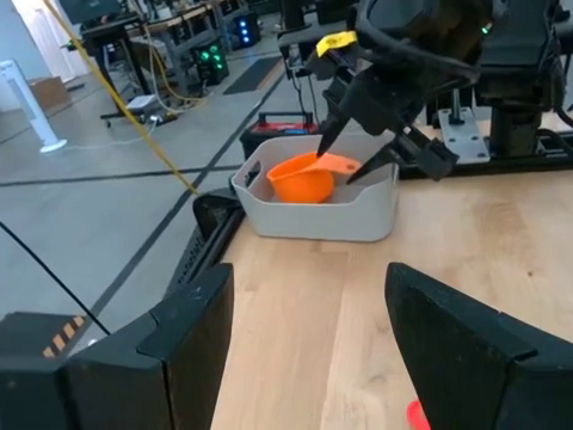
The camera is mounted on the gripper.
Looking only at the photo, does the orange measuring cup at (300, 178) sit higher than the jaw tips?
yes

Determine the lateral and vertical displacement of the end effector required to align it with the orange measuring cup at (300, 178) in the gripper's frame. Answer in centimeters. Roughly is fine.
2 right, then 6 down

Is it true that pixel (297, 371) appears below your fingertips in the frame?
yes

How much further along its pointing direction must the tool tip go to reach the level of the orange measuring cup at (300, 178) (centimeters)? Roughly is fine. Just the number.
38

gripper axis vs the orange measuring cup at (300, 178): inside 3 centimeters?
no

